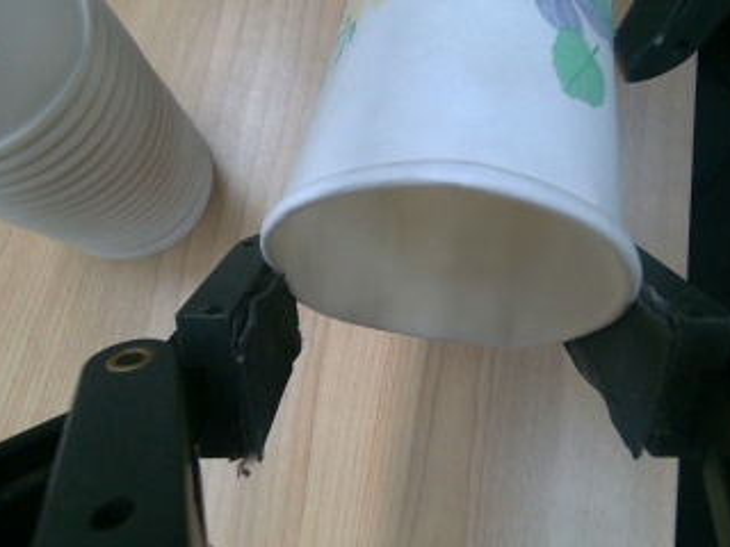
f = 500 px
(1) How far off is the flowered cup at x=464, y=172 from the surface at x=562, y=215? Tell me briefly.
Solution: The distance of the surface at x=562, y=215 from the flowered cup at x=464, y=172 is about 0.6 inches.
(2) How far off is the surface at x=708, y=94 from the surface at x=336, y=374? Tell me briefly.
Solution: The distance of the surface at x=336, y=374 from the surface at x=708, y=94 is about 12.3 inches.
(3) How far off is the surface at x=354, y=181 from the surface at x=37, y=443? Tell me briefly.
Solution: The distance of the surface at x=37, y=443 from the surface at x=354, y=181 is about 2.2 inches.
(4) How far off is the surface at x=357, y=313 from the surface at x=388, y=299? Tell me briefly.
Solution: The distance of the surface at x=388, y=299 from the surface at x=357, y=313 is about 0.3 inches.
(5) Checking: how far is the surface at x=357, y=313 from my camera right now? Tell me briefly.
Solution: From the lens, the surface at x=357, y=313 is about 4.1 inches away.
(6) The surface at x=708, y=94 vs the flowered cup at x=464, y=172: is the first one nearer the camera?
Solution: no
